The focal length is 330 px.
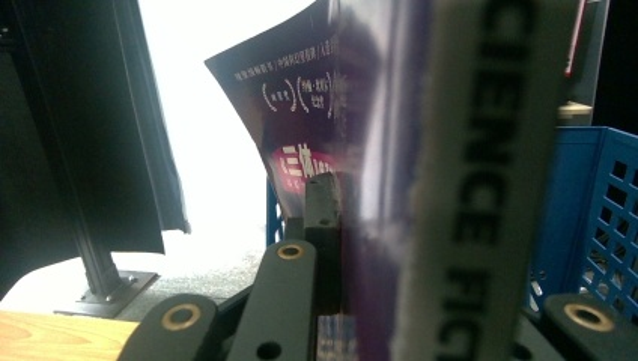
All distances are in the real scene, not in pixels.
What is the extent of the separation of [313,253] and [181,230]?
203.2 cm

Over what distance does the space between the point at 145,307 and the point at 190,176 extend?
2.391 ft

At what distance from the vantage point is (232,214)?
6.182 ft

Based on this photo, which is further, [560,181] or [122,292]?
[122,292]

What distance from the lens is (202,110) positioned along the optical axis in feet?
5.55

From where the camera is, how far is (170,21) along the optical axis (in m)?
1.56

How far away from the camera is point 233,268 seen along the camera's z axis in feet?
5.21

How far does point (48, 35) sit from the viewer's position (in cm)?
114.4

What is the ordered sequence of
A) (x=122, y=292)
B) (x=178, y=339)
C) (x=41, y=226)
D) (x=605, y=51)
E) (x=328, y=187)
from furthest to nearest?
1. (x=122, y=292)
2. (x=41, y=226)
3. (x=605, y=51)
4. (x=328, y=187)
5. (x=178, y=339)

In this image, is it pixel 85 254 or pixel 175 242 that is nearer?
pixel 85 254

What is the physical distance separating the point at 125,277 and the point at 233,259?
505 mm

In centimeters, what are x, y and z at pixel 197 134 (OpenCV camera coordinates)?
(-64.1, -24.3, 174.0)

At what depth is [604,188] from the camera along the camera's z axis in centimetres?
25.5

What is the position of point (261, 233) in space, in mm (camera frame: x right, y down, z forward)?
(-331, 311, 1896)

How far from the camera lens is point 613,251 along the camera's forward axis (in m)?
0.25

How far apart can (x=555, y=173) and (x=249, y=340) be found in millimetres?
304

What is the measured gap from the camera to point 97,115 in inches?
48.51

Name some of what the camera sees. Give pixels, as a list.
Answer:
- book (420, 151)
